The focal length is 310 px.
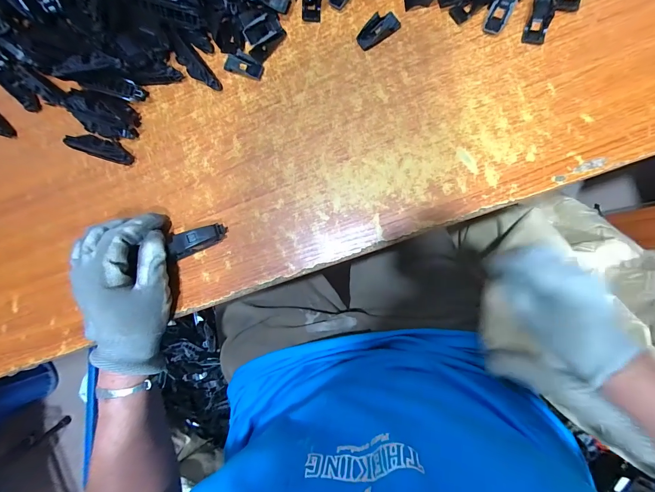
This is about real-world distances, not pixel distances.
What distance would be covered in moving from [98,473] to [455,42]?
512 millimetres

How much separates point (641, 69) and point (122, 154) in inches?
19.82

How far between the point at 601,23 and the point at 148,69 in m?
0.436

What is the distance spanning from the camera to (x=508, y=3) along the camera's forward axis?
0.289m

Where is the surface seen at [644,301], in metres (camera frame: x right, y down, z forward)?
(0.446, 0.078, 0.440)

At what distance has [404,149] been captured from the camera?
302mm

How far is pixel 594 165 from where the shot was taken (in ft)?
0.902

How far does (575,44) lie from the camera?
0.281 meters

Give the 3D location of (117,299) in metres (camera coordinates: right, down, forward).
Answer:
(-0.180, 0.046, 0.268)

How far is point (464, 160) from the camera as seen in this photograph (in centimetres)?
29.0

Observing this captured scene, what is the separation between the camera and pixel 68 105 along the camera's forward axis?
32.9 centimetres

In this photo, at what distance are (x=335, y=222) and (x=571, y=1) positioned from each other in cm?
29.0

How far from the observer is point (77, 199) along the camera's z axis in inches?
13.92

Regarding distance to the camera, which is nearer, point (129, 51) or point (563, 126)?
point (563, 126)

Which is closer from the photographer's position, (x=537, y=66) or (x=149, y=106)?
(x=537, y=66)

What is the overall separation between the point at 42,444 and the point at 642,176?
1.739 m

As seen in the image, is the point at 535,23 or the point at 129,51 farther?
the point at 129,51

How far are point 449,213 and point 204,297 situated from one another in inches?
10.10

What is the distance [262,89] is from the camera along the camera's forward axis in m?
0.328

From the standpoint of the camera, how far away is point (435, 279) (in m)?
0.423

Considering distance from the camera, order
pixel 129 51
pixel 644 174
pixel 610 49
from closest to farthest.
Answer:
pixel 610 49, pixel 129 51, pixel 644 174

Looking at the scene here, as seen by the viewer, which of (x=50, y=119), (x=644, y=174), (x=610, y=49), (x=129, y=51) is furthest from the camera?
(x=644, y=174)

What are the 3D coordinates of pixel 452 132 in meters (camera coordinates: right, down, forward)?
(0.118, -0.107, 0.295)
